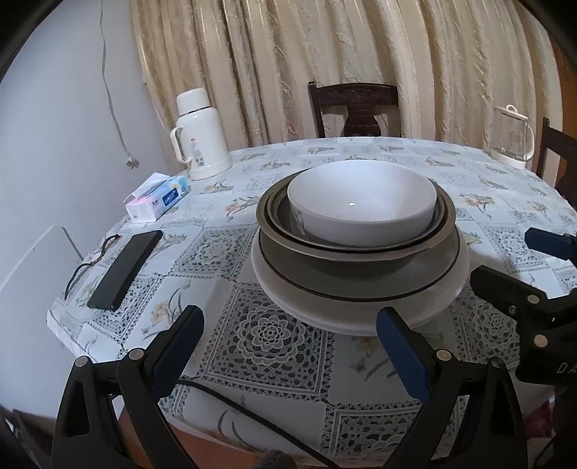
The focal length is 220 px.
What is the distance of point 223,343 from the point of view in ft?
0.544

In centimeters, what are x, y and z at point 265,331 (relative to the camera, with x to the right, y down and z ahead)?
(-1.9, 7.1, 17.1)

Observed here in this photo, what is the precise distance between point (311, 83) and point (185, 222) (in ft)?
2.615

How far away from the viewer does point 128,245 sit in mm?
311

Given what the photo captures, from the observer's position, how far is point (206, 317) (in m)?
0.190

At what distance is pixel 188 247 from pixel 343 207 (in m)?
0.215

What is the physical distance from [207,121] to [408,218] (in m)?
0.544

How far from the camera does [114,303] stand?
207mm

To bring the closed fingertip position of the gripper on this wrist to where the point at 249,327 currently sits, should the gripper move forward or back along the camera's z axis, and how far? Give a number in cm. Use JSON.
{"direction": "forward", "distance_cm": 4.5}

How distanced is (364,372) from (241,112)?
39.77 inches

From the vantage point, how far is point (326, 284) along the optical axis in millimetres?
136

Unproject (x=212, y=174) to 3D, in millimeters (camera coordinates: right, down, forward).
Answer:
(-200, -184, 539)

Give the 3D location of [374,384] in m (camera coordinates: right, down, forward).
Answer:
(0.058, 0.095, 0.121)

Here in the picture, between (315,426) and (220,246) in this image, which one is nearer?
(315,426)

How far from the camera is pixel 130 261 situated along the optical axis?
270 millimetres

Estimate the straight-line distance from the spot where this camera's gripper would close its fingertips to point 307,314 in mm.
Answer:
15

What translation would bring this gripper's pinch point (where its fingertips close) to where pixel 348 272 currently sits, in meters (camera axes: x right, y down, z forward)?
(0.039, -0.016, 0.011)

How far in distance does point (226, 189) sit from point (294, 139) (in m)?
0.609

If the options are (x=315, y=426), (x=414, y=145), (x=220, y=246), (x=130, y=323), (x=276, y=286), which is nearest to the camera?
(x=315, y=426)

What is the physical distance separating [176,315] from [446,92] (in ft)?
3.542

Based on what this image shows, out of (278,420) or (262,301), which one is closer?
(278,420)

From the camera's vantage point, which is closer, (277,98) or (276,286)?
(276,286)

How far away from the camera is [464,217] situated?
0.797ft

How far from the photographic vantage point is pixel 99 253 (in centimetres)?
32.2

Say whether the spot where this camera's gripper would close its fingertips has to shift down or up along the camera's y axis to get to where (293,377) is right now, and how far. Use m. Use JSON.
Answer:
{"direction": "down", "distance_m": 0.059}

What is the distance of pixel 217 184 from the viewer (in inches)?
18.76

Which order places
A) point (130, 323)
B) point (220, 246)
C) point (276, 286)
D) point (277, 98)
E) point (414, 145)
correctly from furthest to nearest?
point (277, 98) > point (414, 145) > point (220, 246) > point (130, 323) > point (276, 286)
